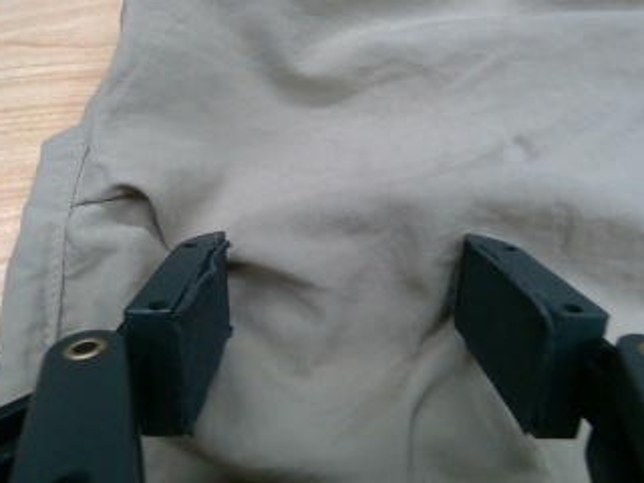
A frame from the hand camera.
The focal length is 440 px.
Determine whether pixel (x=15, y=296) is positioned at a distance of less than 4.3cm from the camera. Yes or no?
No

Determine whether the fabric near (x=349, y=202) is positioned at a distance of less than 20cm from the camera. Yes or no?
Yes

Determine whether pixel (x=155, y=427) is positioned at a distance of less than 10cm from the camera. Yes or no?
Yes

